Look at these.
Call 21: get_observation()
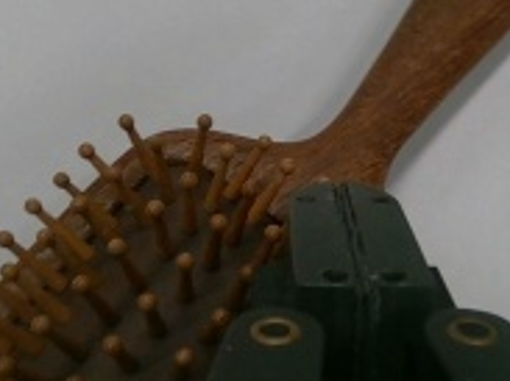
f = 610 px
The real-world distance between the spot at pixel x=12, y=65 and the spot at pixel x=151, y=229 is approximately 8.3 centimeters.
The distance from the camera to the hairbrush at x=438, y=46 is 15.1 centimeters.
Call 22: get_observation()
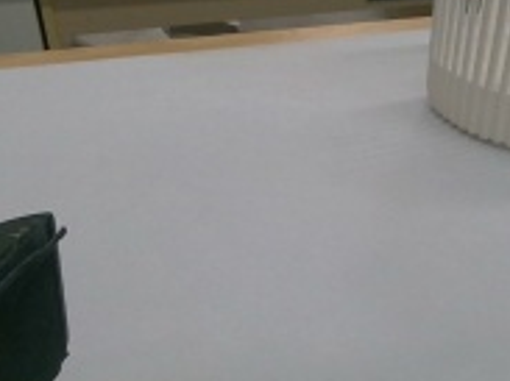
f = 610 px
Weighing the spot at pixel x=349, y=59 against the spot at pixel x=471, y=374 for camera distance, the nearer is the spot at pixel x=471, y=374.
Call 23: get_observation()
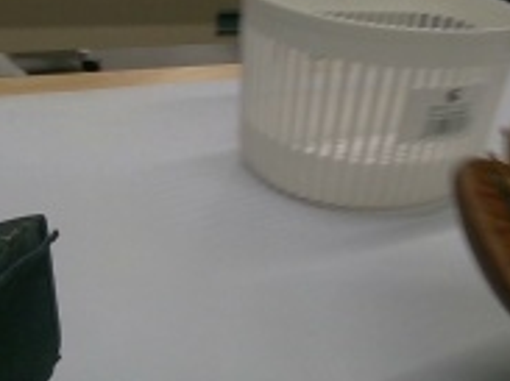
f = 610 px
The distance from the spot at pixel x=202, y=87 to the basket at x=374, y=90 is 21.4 centimeters.
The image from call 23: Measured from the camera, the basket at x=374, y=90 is 28.6 centimeters away.
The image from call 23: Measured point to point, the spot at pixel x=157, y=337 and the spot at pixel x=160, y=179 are 12.7 centimeters apart.
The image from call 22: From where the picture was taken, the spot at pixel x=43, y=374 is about 8.3 centimeters away.
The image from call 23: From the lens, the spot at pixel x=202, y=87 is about 47.3 centimeters away.
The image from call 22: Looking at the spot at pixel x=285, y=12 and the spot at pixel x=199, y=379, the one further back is the spot at pixel x=285, y=12.
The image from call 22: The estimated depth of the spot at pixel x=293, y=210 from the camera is 26.6 centimeters.
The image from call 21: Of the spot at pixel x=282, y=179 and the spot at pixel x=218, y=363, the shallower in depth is the spot at pixel x=218, y=363.
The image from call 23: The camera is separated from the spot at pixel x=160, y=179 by 34.0 centimeters.
